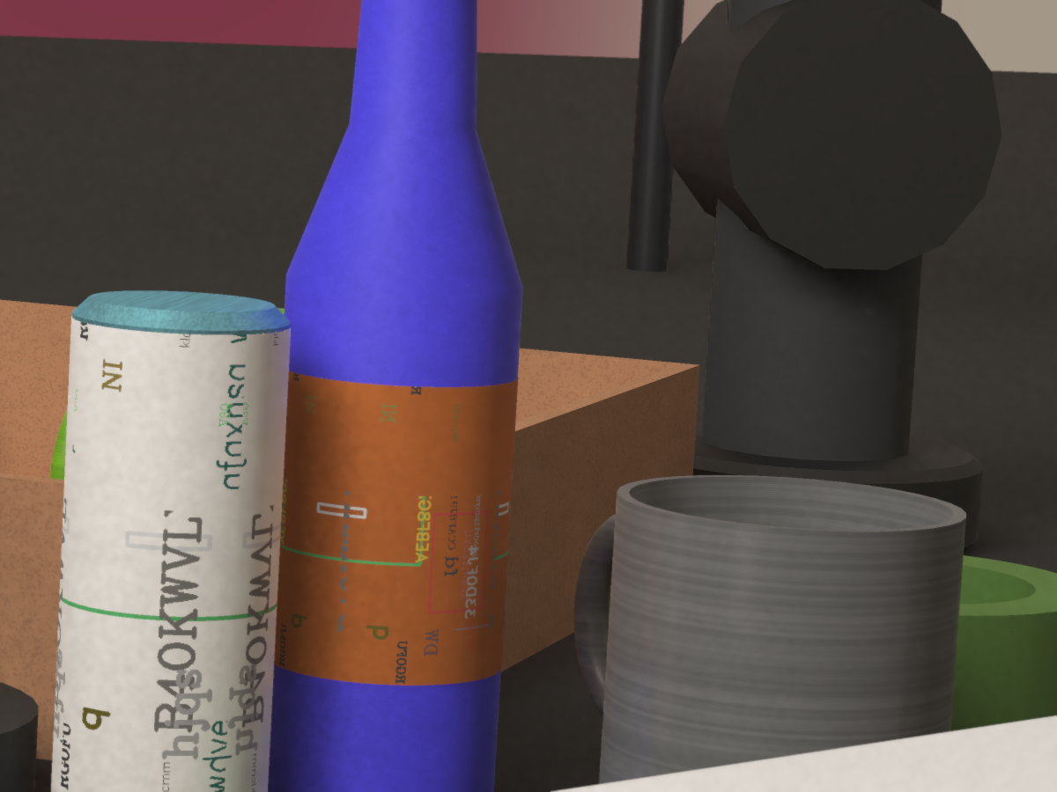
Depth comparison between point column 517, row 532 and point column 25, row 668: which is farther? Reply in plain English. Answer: I think point column 517, row 532.
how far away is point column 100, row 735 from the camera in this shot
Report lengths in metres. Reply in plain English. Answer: The depth is 0.92 meters.
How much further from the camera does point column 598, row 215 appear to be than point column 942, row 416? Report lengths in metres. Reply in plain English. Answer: Just about 1.14 meters.
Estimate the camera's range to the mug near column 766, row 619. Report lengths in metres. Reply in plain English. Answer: It's roughly 0.93 meters from the lens.
